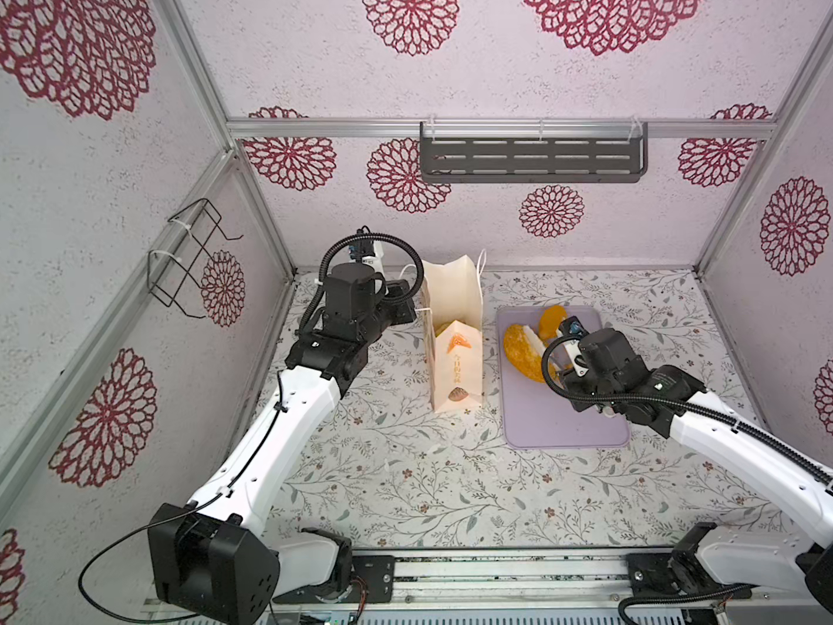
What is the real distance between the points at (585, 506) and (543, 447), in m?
0.133
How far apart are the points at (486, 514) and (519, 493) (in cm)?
7.7
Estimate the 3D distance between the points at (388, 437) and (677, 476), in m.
0.593
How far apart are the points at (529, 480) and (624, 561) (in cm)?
21.4
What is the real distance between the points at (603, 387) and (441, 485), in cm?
40.7
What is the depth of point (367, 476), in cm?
87.3
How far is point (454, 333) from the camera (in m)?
0.811
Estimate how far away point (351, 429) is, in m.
0.935
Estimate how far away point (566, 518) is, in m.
0.823
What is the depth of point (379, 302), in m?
0.649
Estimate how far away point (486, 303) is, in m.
1.173
